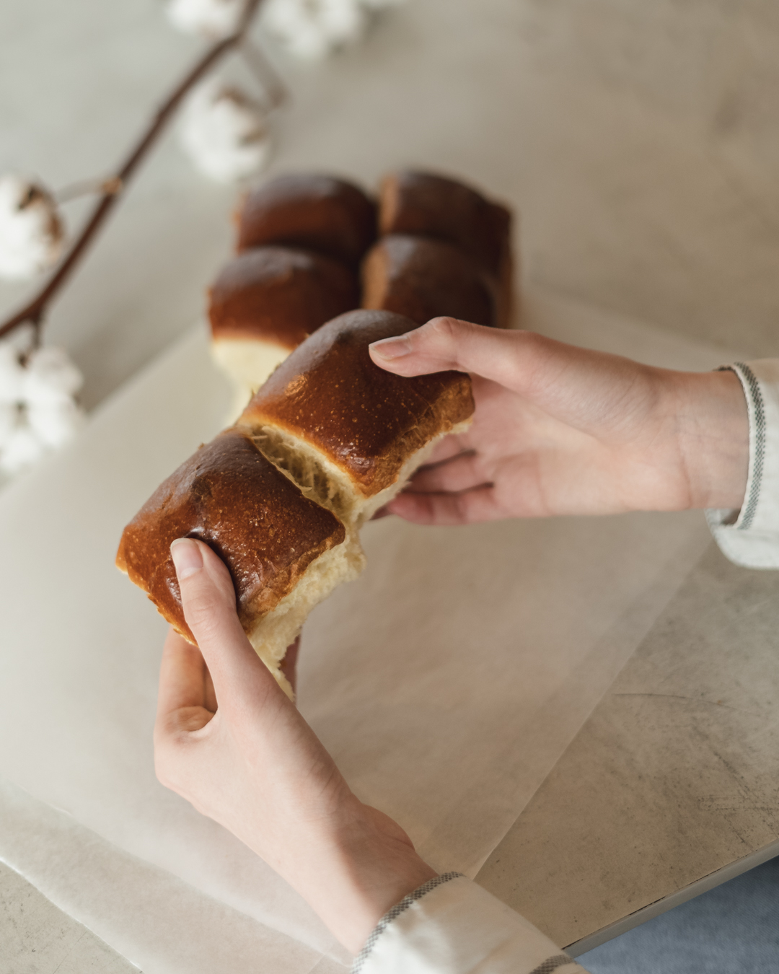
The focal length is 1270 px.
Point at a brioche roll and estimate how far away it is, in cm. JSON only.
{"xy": [247, 542], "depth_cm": 42.1}
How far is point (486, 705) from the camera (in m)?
0.494
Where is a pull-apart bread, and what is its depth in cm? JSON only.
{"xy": [298, 480], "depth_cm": 44.9}
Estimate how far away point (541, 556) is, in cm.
54.0
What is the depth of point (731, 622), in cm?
51.0
